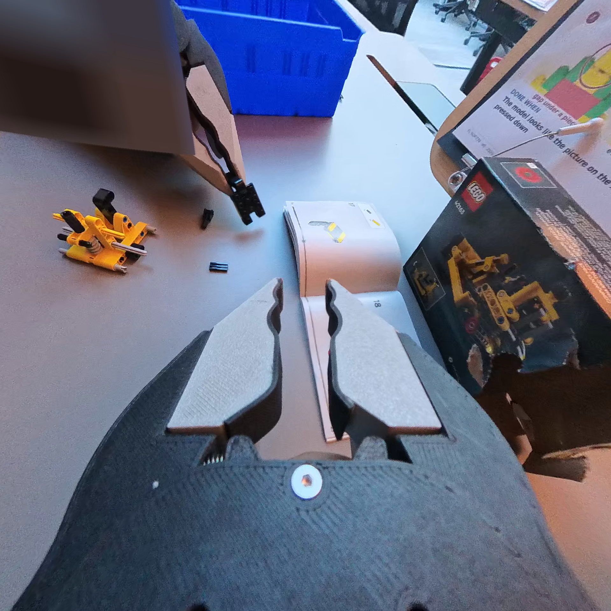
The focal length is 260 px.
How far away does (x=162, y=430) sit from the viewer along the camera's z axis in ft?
0.205

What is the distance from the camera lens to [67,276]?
0.691 ft

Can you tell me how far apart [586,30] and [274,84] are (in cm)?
30.9

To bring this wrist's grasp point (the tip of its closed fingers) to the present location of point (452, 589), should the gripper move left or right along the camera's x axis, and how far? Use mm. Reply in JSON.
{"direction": "right", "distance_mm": 22}

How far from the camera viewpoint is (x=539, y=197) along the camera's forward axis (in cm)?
15.6

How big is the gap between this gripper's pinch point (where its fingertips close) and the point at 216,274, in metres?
0.117

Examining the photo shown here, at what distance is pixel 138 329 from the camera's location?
0.199 metres

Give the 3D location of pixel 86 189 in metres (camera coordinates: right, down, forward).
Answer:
(-0.221, -0.116, 0.258)

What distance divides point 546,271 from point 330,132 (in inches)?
14.13

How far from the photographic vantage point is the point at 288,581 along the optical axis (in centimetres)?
3.8

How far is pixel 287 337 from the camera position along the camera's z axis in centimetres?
21.7

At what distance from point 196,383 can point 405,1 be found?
1540 millimetres

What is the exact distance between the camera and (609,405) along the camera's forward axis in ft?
0.407

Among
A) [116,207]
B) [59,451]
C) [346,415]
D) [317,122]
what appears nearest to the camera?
[346,415]

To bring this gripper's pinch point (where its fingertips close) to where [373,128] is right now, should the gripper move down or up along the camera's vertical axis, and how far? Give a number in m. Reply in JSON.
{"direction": "up", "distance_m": 0.273}

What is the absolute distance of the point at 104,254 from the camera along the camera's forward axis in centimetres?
21.7

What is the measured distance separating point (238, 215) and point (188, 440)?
25.4cm

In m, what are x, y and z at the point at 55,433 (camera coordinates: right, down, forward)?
(-0.156, 0.080, 0.160)

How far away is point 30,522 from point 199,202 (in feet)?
0.880

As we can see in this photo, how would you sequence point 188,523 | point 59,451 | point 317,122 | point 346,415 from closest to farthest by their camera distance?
point 188,523, point 346,415, point 59,451, point 317,122

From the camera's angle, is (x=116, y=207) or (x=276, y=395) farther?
(x=116, y=207)

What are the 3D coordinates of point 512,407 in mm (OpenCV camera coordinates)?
(141, 69, 175)

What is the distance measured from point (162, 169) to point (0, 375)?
237 mm

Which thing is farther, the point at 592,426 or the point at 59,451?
the point at 59,451

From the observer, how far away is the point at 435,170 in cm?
27.9

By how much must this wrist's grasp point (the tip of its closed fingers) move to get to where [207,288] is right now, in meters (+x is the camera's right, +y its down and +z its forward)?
(-0.087, -0.001, 0.074)

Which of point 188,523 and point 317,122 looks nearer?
point 188,523
